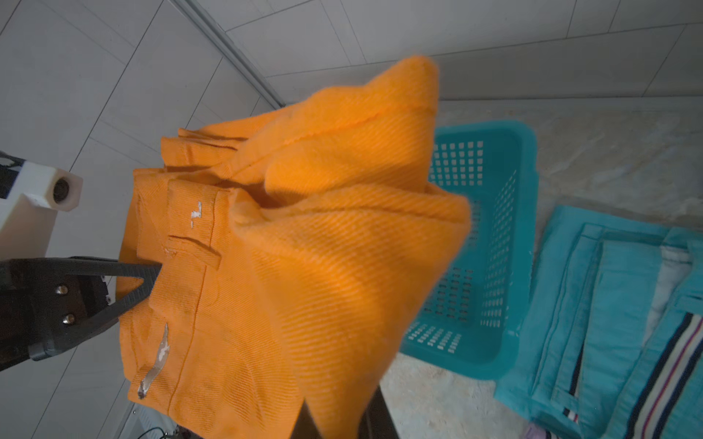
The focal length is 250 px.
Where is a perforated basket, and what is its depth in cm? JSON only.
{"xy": [462, 334], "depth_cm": 31.0}
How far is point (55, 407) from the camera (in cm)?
52.6
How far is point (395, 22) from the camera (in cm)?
37.4
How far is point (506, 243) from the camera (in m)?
0.264
